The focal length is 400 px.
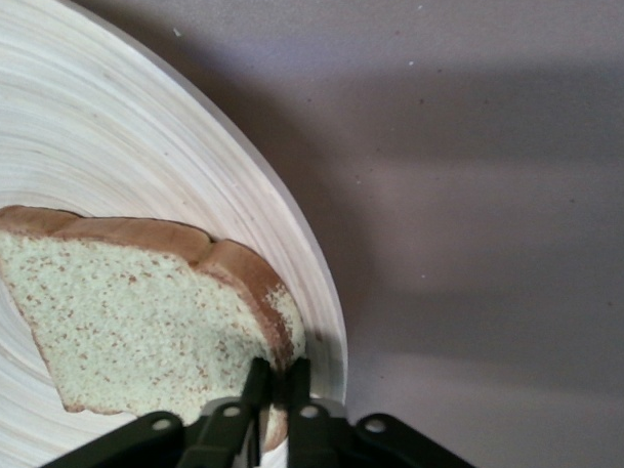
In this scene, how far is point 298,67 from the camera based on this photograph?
0.484 feet

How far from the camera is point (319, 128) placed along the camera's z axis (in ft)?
0.51

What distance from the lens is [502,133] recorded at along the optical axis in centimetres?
14.5

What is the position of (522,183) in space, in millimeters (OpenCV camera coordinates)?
(80, -19, 151)

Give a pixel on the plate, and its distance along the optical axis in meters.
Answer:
[101, 145], 0.149 meters

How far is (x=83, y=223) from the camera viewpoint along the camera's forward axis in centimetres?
16.3

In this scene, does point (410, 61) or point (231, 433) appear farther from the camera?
point (410, 61)

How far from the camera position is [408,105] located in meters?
0.15

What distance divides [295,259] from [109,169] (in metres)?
0.08

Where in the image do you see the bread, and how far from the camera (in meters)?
(133, 313), 0.161 meters

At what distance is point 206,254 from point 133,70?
0.07 m

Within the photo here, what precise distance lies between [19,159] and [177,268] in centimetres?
8.9

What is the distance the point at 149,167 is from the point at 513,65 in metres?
0.13

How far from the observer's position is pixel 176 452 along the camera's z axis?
0.346 ft

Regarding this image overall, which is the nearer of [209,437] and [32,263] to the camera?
[209,437]

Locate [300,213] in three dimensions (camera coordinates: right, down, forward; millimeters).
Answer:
(-4, -7, 132)

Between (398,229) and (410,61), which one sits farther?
(398,229)

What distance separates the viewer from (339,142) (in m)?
0.16

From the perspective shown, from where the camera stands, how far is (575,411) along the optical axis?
0.19 m
